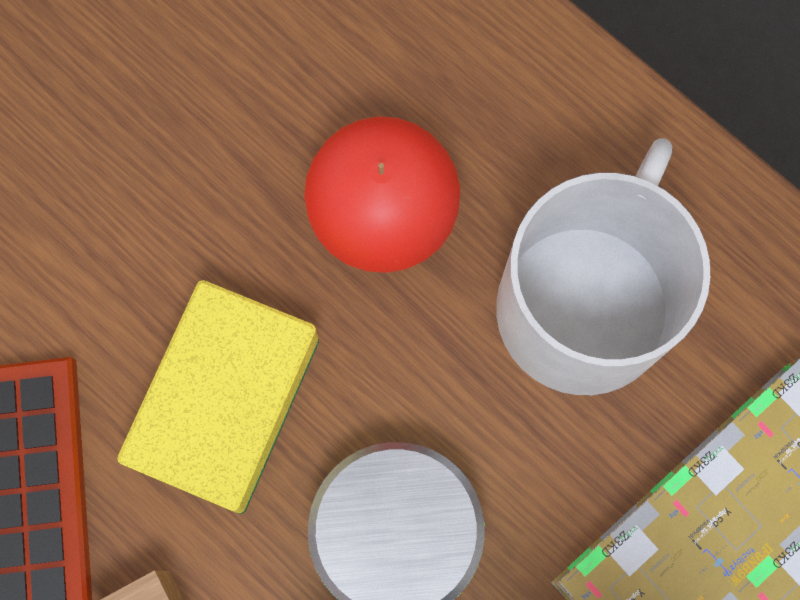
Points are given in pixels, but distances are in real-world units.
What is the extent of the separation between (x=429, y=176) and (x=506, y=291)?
6.7 cm

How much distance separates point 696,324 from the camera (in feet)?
2.146

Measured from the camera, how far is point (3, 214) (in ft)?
2.190

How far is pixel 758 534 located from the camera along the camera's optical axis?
59.8 cm

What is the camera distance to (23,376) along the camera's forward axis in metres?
0.634

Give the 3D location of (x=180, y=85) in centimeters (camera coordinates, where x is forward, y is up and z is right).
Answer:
(68.4, 11.7, -12.0)

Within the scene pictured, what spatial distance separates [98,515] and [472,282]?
0.226 metres

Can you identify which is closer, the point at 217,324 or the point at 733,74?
the point at 217,324

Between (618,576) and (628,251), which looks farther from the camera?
(628,251)

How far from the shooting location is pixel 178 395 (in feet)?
2.011

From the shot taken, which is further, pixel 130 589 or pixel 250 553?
pixel 250 553

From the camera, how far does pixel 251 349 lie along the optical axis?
0.618 metres

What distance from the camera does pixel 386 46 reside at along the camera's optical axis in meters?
0.689

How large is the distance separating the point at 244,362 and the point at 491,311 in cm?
13.3

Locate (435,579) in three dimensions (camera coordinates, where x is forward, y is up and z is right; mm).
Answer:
(591, -132, 17)

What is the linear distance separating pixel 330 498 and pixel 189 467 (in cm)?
7.0

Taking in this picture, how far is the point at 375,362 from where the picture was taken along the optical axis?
650 mm

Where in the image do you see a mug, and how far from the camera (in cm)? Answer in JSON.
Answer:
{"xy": [602, 280], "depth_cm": 65.5}
